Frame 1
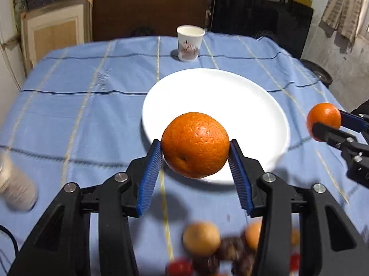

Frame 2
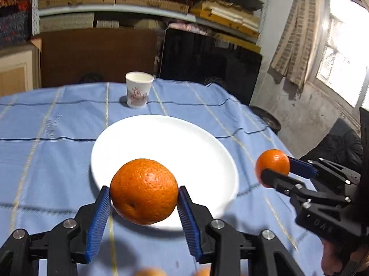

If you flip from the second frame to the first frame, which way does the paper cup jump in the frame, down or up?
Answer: up
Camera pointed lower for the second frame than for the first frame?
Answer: no
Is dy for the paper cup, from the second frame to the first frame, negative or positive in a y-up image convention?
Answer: positive
